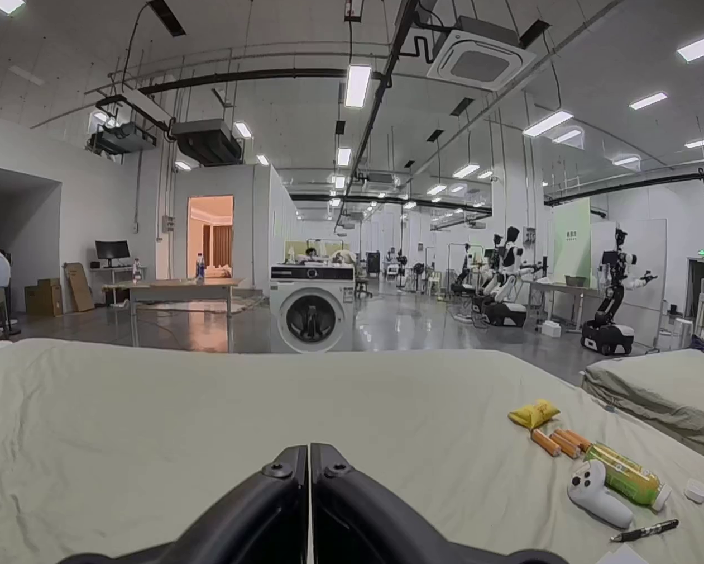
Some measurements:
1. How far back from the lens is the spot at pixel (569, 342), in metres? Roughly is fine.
3.55
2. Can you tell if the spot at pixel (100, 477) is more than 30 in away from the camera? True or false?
false
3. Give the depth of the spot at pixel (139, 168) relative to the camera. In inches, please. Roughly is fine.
222
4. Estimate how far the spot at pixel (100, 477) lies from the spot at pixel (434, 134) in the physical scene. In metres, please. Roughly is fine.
10.34
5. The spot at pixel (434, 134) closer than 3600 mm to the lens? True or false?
false
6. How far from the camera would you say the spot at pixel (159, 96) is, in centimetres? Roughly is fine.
527
